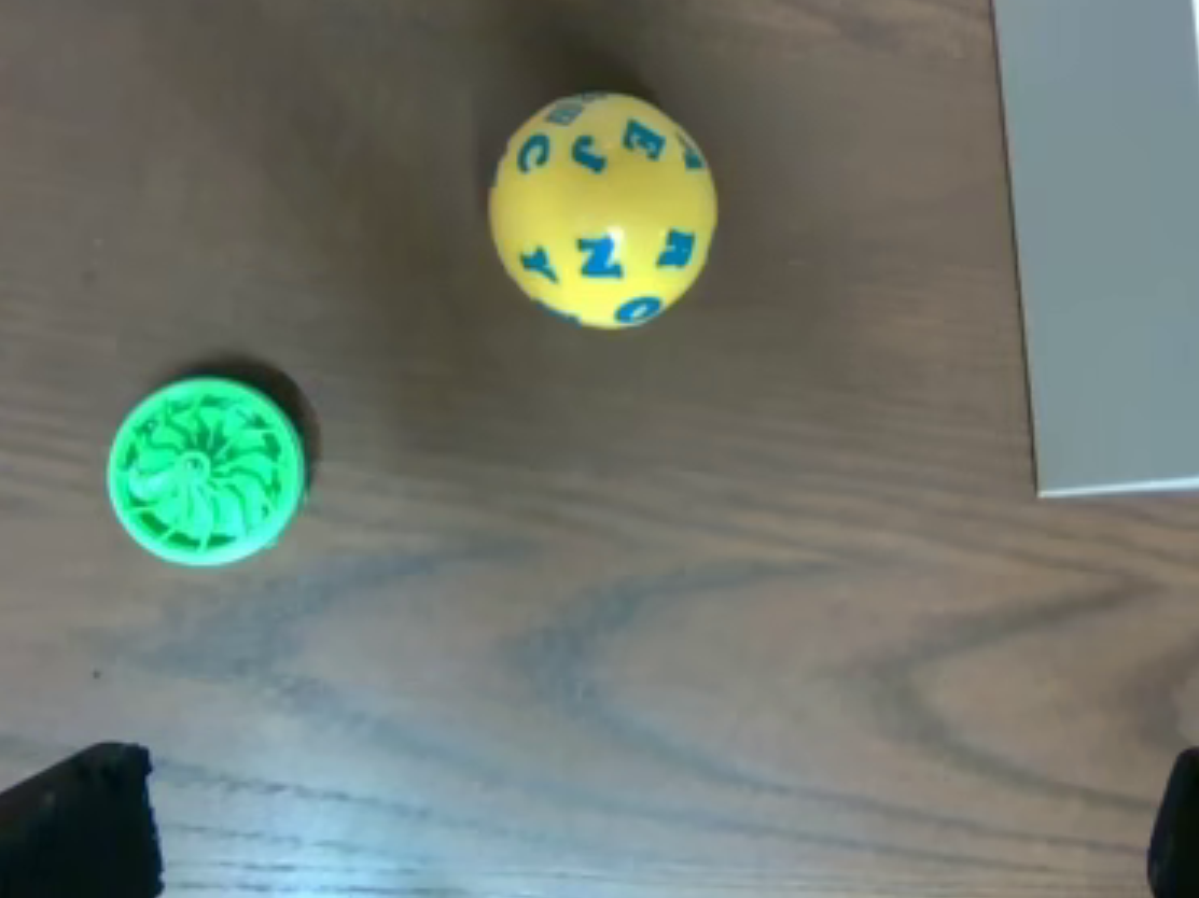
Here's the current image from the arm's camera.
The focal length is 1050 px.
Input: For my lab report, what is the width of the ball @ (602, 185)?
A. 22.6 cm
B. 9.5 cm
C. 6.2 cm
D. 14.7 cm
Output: C.
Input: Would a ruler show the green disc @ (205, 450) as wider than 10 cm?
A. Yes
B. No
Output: B.
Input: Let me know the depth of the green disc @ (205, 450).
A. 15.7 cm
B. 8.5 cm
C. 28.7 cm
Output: C.
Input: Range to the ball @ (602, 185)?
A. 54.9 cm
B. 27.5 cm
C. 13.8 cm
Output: B.
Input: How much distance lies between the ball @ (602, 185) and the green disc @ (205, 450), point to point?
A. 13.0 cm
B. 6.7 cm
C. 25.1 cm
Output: A.
